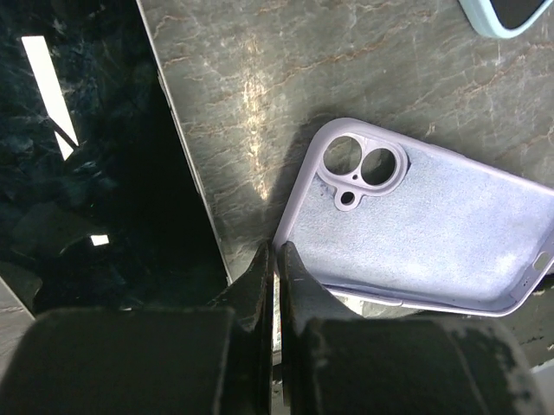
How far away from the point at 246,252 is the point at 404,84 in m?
0.10

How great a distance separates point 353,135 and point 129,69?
8.4 centimetres

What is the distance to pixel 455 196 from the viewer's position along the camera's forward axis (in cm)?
16.6

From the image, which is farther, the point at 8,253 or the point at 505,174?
the point at 505,174

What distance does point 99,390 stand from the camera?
30 mm

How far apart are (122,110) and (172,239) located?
0.05 m

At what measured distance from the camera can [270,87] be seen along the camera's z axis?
12.0 centimetres

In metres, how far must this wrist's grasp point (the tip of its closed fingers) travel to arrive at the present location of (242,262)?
0.02

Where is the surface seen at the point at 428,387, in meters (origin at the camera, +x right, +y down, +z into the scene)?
(0.013, 0.016, 0.030)

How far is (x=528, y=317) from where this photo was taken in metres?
0.28

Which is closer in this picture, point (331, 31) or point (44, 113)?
point (44, 113)

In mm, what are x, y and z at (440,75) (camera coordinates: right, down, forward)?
(67, -56, 142)

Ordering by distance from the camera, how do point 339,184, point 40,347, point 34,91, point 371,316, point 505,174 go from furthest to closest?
1. point 371,316
2. point 505,174
3. point 339,184
4. point 34,91
5. point 40,347

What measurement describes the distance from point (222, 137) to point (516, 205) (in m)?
0.16

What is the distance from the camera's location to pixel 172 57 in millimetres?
105

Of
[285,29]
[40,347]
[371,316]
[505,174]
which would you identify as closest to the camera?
[40,347]

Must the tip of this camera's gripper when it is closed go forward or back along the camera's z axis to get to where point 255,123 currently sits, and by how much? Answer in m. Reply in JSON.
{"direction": "back", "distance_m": 0.024}

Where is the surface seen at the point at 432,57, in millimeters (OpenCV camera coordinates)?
(61, -62, 137)

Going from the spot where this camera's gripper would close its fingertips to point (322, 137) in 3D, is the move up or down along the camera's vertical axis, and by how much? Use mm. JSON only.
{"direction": "up", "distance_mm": 47}

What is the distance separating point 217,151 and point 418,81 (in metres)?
0.09

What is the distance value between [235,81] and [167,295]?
8.7cm

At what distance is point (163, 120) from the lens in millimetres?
108

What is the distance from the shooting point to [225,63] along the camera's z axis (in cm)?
11.2

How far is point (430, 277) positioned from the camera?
0.19m

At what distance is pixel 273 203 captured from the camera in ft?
0.47

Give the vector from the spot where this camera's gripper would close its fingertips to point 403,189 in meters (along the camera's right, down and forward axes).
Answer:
(0.058, -0.027, 0.006)
